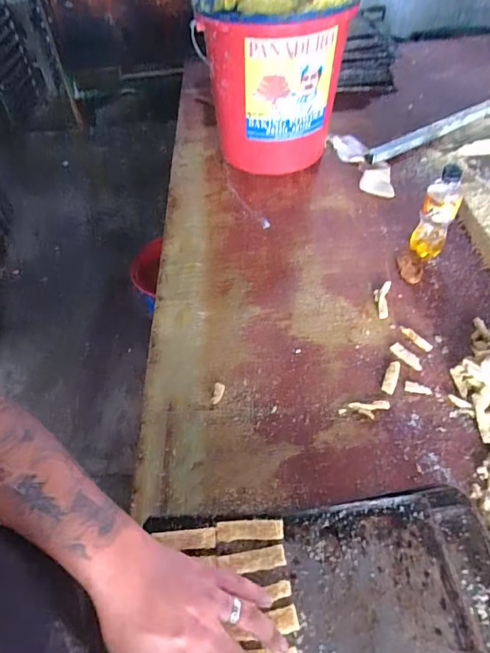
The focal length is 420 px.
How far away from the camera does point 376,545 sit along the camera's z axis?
46.4cm

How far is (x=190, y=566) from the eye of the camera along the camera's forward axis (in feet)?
1.246

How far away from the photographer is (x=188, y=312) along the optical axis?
764 mm

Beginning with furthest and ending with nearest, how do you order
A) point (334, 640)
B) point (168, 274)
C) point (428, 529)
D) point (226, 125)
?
point (226, 125)
point (168, 274)
point (428, 529)
point (334, 640)

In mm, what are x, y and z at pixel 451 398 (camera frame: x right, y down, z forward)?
(298, 104, 627)

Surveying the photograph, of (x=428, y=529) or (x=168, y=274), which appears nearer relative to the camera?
(x=428, y=529)

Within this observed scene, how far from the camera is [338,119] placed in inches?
49.28

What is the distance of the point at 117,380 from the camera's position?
170.0 cm

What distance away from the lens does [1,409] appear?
343 millimetres

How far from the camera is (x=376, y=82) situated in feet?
4.540

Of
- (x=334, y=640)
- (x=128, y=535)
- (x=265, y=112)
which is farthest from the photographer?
(x=265, y=112)

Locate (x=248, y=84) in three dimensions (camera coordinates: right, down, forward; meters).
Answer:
(0.007, -0.512, 0.886)

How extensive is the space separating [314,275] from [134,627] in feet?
2.040

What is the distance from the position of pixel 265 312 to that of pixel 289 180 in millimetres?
439

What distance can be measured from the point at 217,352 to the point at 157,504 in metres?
0.252

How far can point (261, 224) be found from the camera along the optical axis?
0.927 m

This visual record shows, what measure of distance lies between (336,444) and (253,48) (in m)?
0.750

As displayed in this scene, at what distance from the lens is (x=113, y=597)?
33.9 centimetres

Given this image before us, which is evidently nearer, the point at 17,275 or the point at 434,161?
the point at 434,161

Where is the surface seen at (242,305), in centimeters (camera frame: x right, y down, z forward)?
(-0.4, -3.9, 76.6)

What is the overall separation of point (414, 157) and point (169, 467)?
37.30 inches

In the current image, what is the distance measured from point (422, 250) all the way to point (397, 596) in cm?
61.1

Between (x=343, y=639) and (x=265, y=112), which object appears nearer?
(x=343, y=639)
